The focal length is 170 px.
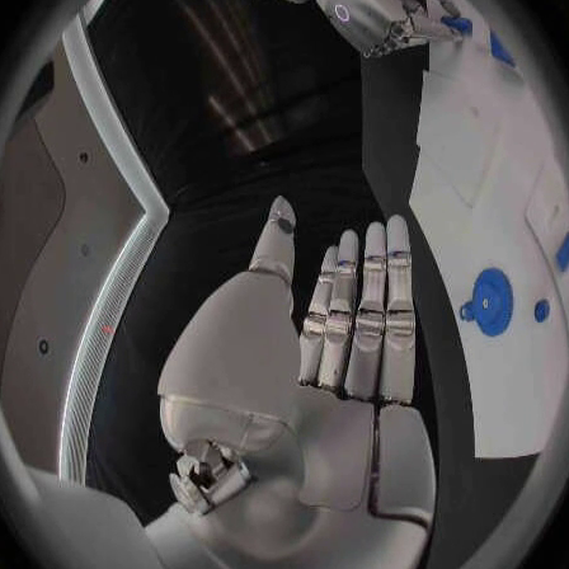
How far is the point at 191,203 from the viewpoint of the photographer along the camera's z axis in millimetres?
1452

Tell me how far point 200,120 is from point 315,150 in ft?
2.73

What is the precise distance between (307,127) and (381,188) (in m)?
0.79

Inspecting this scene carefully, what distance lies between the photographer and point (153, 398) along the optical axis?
2.536 feet

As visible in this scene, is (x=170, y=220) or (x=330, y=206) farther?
(x=170, y=220)

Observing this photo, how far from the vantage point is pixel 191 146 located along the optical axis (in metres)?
1.07

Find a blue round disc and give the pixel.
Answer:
(489, 297)

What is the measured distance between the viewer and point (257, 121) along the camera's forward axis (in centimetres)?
93.8

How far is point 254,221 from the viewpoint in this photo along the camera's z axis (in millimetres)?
1054

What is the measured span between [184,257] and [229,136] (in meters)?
0.76

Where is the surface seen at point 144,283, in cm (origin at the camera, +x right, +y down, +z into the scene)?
(-120.1, -0.6, 120.7)

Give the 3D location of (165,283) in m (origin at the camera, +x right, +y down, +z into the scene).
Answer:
(-0.869, -0.005, 1.104)

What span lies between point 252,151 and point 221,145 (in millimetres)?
234

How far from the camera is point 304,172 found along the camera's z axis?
1121 mm

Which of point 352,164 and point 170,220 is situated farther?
point 170,220

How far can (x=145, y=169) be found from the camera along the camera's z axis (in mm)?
1144

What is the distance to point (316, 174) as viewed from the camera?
1.07 metres

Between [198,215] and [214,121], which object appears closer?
[214,121]
